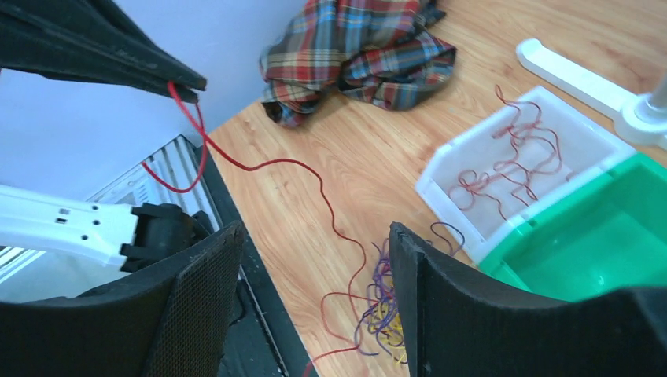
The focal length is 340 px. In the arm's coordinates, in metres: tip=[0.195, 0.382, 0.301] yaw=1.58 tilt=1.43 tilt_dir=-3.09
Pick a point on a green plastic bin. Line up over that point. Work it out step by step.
Green plastic bin: pixel (587, 250)
Spot straight below the gripper: (401, 332)
Error right in the picture ≈ 0.207 m
Error up in the picture ≈ 0.071 m
Picture right, in the arm's axes = (cos(yaw), sin(yaw)) = (cos(1.58), sin(1.58)) = (-0.009, 1.000)
Picture up, in the arm's axes = (-sin(yaw), cos(yaw)) = (-1.000, -0.009)
Move = error right × picture right + error up × picture up = 0.207 × (-0.009, 1.000) + 0.071 × (-1.000, -0.009) = (-0.073, 0.206) m
Goal = tip + move = (0.195, 0.382) + (-0.073, 0.206) = (0.122, 0.588) m
Distance to move = √((-0.073)² + 0.206²) = 0.219 m
Already lined up (within 0.02 m)? 0.219 ≥ 0.02, so no
